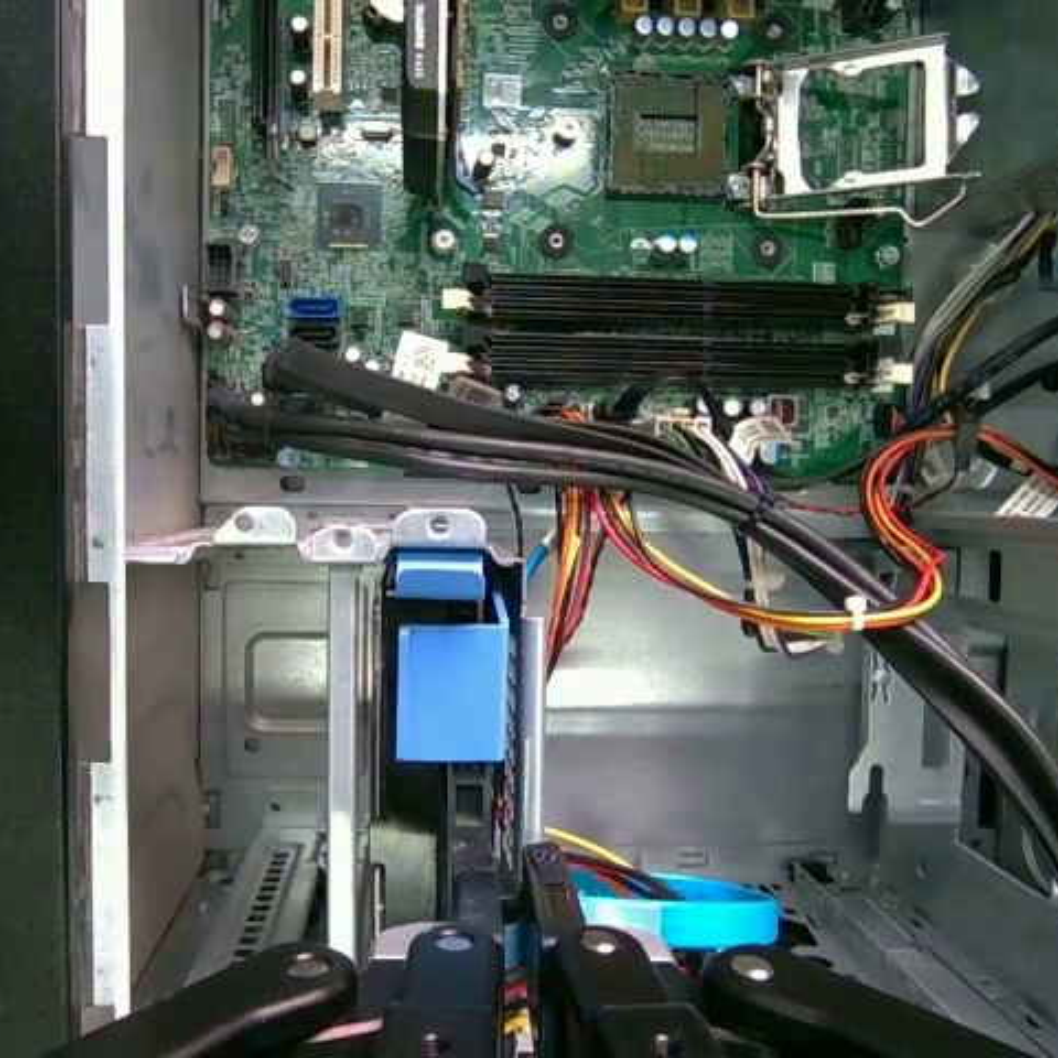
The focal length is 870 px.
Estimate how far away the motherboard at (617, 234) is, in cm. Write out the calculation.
True size ≈ 24.4 cm
Edges: (207, 227), (901, 239)
Apparent size = √((901 − 207)² + (239 − 227)²) = 694 px
Depth = focal length × true size ÷ apparent size = 870 × 24.4 ÷ 694 = 30.6 cm
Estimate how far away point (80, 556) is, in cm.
15.0
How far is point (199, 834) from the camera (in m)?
0.302
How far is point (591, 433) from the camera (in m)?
0.243
